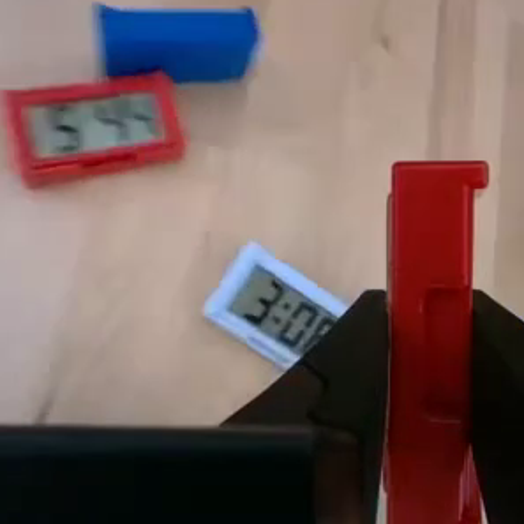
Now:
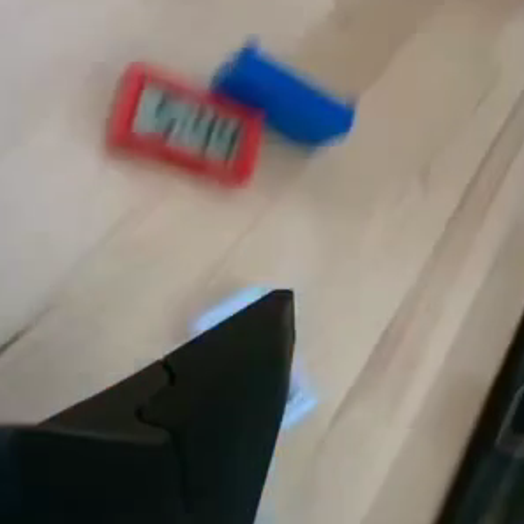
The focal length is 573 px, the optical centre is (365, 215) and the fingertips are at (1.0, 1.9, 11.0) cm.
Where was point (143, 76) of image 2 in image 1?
[17, 104]
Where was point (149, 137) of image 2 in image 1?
[58, 156]
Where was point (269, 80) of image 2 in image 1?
[145, 34]
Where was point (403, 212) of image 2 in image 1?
[378, 87]
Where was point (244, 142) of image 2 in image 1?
[161, 109]
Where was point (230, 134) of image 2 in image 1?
[143, 109]
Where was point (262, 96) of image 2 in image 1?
[148, 55]
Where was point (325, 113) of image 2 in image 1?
[227, 35]
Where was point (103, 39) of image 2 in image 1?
out of view
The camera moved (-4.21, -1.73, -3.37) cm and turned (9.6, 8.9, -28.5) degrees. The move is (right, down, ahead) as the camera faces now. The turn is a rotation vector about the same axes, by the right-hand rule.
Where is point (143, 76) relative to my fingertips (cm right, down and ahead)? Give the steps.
In image 1: (17, 104)
Lens distortion: small
Without the rotation = (17, 104) rotated by (-9.6, -8.9, 28.5) degrees = (-14, 9)
Shift in x = -14 − 143 = -157 px
Pixels from centre = -14 − 365 = -379 px
Depth = (focal length × move right − pixels from centre × move ahead) / shift = (573 × (-4.21) − (-379) × (-3.37)) / (-157) = (-2412.33 − 1277.23) / (-157) = -3689.56 / (-157) = 23.5 cm
Right of the camera = (x − centre x) × depth / focal length = (143 − 365) × 23.5 / 573 = -9.1 cm
Down from the camera = (y − centre y) × depth / focal length = (76 − 215) × 23.5 / 573 = -5.7 cm
Offset = (right, down, depth) − fingertips = (-9.1, -5.7, 23.5) − (1.0, 1.9, 11.0) = (-10.1, -7.6, 12.5) cm
Between the fingers? no
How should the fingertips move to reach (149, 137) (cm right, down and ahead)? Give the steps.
In image 1: (58, 156)
Lens distortion: small
Without the rotation = (58, 156) rotated by (-9.6, -8.9, 28.5) degrees = (-5, 76)
Shift in x = -5 − 149 = -154 px
Pixels from centre = -5 − 365 = -370 px
Depth = (focal length × move right − pixels from centre × move ahead) / shift = (573 × (-4.21) − (-370) × (-3.37)) / (-154) = (-2412.33 − 1246.9) / (-154) = -3659.23 / (-154) = 23.8 cm
Right of the camera = (x − centre x) × depth / focal length = (149 − 365) × 23.8 / 573 = -9.0 cm
Down from the camera = (y − centre y) × depth / focal length = (137 − 215) × 23.8 / 573 = -3.2 cm
Offset = (right, down, depth) − fingertips = (-9.0, -3.2, 23.8) − (1.0, 1.9, 11.0) = (-10.0, -5.1, 12.8) cm
Between the fingers? no
